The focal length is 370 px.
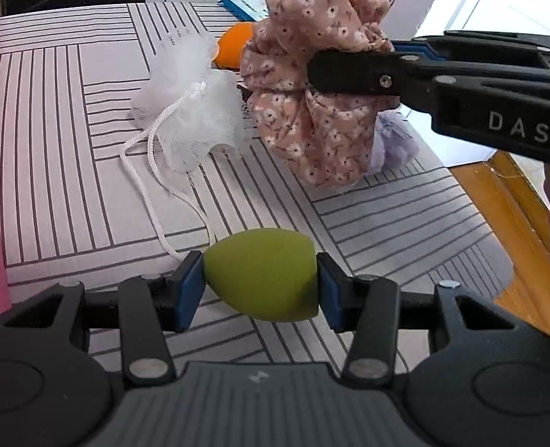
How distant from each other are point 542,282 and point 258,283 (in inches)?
61.48

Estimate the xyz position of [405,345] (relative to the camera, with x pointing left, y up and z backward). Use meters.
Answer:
(-0.077, -0.074, -0.205)

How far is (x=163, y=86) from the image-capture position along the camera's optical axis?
201 mm

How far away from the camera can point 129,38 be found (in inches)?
11.04

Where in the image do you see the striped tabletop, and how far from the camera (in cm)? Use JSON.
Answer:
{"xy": [64, 144], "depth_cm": 20.4}

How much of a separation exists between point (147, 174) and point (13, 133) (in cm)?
9.9

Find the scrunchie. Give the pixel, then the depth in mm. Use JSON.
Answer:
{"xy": [333, 136], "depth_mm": 160}

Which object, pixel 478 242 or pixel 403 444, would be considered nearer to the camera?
pixel 403 444

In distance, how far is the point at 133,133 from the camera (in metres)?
0.227

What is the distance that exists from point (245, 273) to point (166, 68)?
0.137 metres

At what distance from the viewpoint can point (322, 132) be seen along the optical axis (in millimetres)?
162

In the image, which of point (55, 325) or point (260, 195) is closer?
point (55, 325)

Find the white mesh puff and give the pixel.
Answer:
(189,120)

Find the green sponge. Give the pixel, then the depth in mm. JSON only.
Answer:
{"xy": [262, 273], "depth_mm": 140}

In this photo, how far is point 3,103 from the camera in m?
0.202

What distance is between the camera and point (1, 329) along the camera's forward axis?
0.062m

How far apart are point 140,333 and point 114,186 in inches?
5.84

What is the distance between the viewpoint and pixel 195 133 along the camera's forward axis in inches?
8.11

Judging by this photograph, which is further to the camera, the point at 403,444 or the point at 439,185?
the point at 439,185

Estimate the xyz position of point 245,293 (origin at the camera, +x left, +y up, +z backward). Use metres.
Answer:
(0.011, -0.027, -0.142)

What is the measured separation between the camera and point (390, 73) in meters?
0.135
